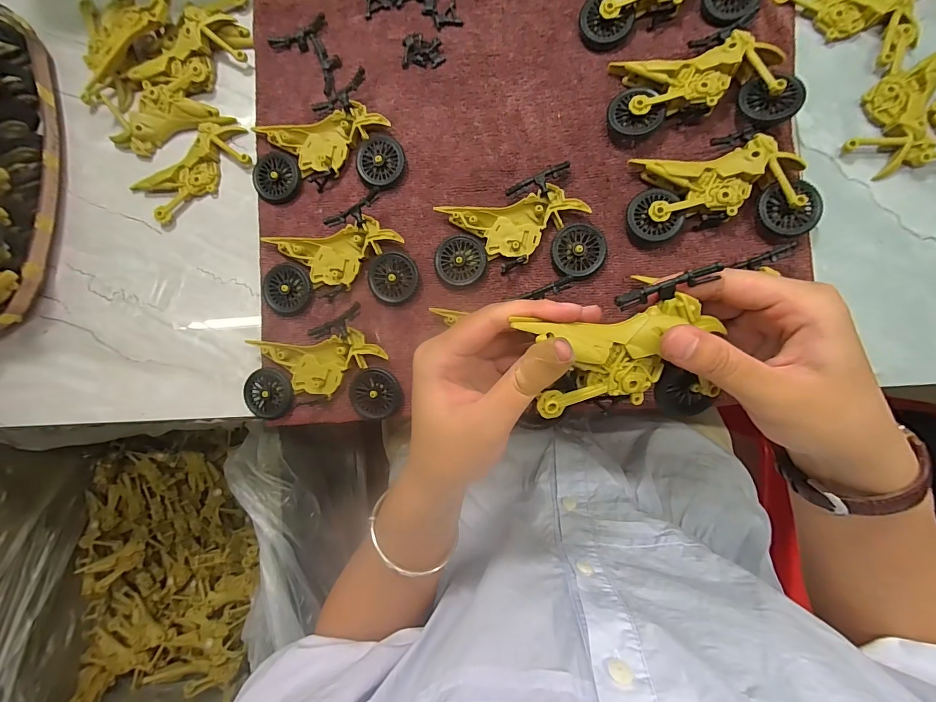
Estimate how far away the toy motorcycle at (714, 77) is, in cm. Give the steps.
Endpoints: (606, 112), (806, 92)
Actual size: about 13.5 cm
Apparent size = sqrt((806 - 606)^2 + (112 - 92)^2) = 201 px
Focal length: about 400 px
Depth = focal length * actual size / apparent size = 400 * 13.5 / 201 = 26.9 cm
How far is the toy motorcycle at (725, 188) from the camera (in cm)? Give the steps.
Endpoints: (625, 213), (823, 204)
Actual size: about 13.2 cm
Apparent size = sqrt((823 - 625)^2 + (213 - 204)^2) = 198 px
Depth = focal length * actual size / apparent size = 400 * 13.2 / 198 = 26.7 cm
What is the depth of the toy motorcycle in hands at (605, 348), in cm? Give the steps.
Endpoints: (510, 320), (717, 396)
Actual size: about 10.6 cm
Apparent size = sqrt((717 - 510)^2 + (396 - 320)^2) = 221 px
Depth = focal length * actual size / apparent size = 400 * 10.6 / 221 = 19.2 cm
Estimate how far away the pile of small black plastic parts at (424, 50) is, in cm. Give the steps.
Endpoints: (402, 58), (446, 58)
Actual size: about 3.3 cm
Apparent size = 446 - 402 = 44 px
Depth = focal length * actual size / apparent size = 400 * 3.3 / 44 = 30.0 cm
